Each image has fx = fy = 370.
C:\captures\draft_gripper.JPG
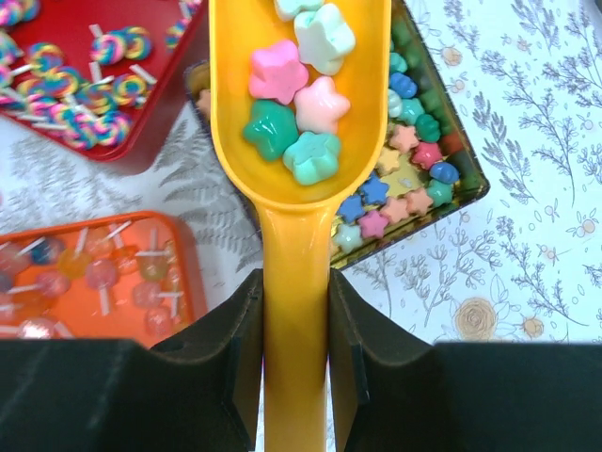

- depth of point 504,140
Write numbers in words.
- Thirty-three centimetres
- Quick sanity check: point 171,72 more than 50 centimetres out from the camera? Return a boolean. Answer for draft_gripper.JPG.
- False
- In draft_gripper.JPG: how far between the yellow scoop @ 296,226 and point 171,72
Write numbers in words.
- Nineteen centimetres
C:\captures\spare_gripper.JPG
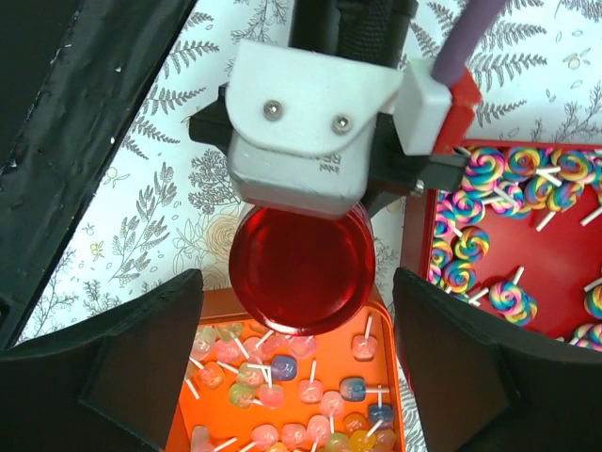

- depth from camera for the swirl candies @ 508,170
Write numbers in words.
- Twenty-six centimetres
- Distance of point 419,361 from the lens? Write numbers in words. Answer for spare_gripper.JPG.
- Twelve centimetres
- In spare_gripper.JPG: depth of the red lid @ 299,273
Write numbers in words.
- Fifteen centimetres
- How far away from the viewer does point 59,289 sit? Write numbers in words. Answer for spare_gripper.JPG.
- Thirty-one centimetres
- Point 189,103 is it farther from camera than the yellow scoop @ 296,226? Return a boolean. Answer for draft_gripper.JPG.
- True
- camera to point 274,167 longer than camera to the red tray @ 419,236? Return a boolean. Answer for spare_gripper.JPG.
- False
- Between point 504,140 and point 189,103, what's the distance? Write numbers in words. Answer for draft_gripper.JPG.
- Twenty-eight centimetres
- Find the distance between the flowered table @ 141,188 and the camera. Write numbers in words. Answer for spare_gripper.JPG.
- Twenty-eight centimetres
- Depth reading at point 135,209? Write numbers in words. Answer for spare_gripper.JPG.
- Twenty-nine centimetres
